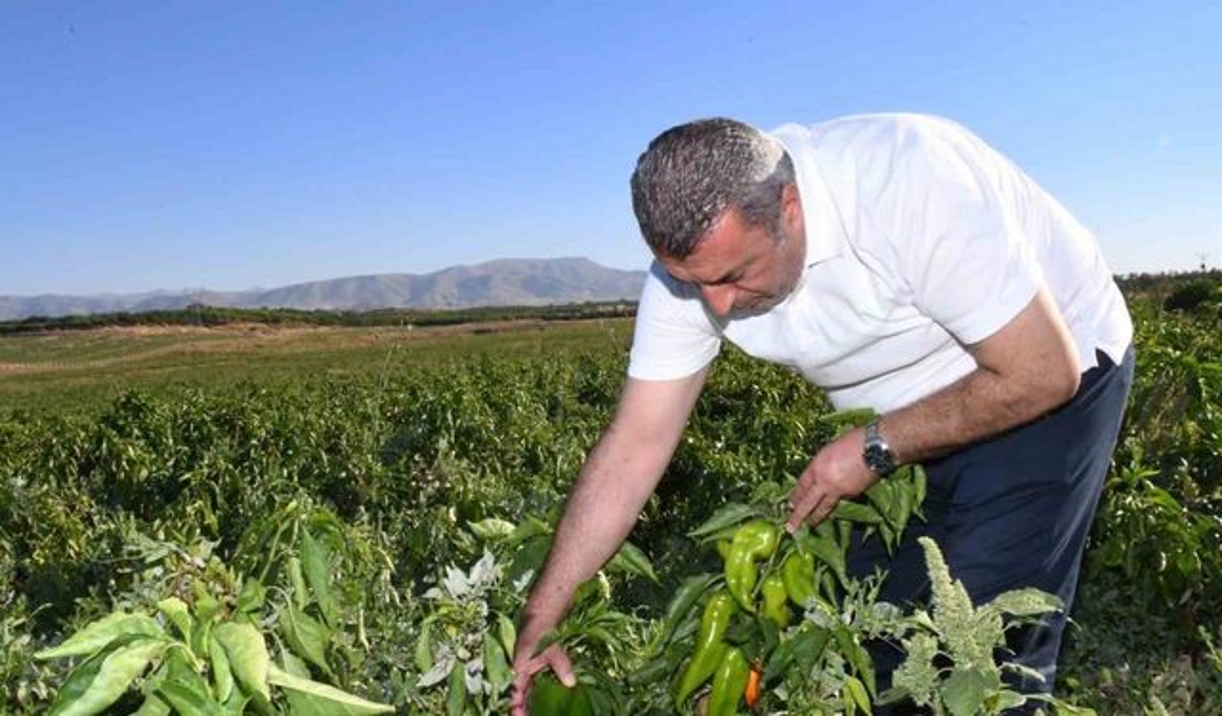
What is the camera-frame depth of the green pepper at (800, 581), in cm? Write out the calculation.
Edges: (796, 550), (800, 606)
Real size across the line of sight ≈ 9.1 cm
Size in pixels = sqrt((800 - 796)^2 + (606 - 550)^2) = 56 px
Focal length ≈ 1170 px
Distance = focal length * real size / size in pixels = 1170 * 9.1 / 56 = 190.1 cm
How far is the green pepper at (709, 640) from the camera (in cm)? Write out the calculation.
Edges: (721, 589), (683, 703)
Real size across the line of sight ≈ 19.3 cm
Size in pixels = sqrt((721 - 683)^2 + (703 - 589)^2) = 120 px
Distance = focal length * real size / size in pixels = 1170 * 19.3 / 120 = 188.2 cm
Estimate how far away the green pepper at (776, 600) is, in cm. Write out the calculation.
Edges: (775, 573), (779, 626)
Real size across the line of sight ≈ 8.6 cm
Size in pixels = sqrt((779 - 775)^2 + (626 - 573)^2) = 53 px
Distance = focal length * real size / size in pixels = 1170 * 8.6 / 53 = 189.8 cm
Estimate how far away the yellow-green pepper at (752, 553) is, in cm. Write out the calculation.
Edges: (765, 520), (734, 598)
Real size across the line of sight ≈ 13.7 cm
Size in pixels = sqrt((765 - 734)^2 + (598 - 520)^2) = 84 px
Distance = focal length * real size / size in pixels = 1170 * 13.7 / 84 = 190.8 cm
